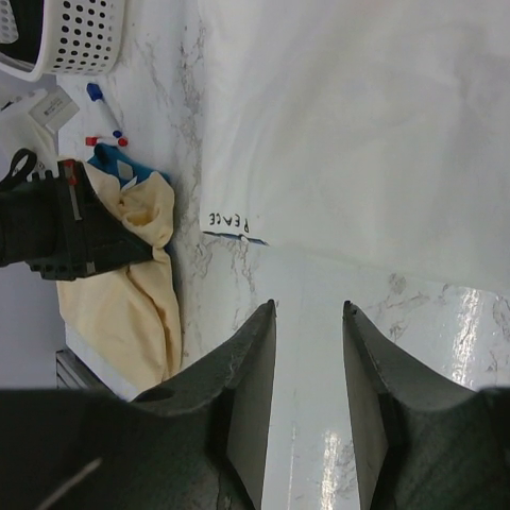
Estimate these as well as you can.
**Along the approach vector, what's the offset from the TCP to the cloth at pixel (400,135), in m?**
About 0.092 meters.

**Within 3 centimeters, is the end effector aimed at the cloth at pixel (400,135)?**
Nope.

